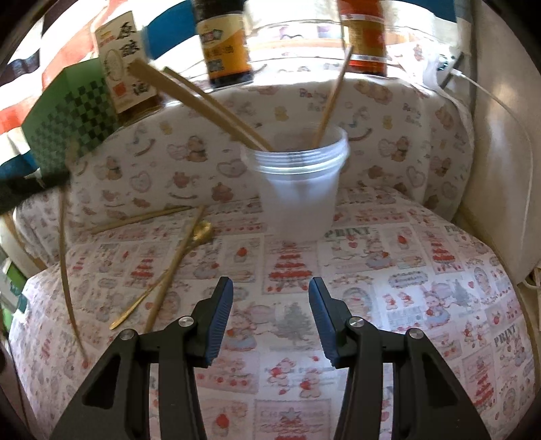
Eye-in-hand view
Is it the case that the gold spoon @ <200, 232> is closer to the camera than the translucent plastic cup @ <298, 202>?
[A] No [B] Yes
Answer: A
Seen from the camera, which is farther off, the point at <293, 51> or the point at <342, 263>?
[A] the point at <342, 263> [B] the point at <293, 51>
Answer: B
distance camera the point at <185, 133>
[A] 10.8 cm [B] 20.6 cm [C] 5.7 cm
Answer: B
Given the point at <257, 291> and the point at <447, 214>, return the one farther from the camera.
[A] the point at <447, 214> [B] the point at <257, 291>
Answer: A
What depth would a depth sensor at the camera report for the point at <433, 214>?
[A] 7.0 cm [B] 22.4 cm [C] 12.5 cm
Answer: B
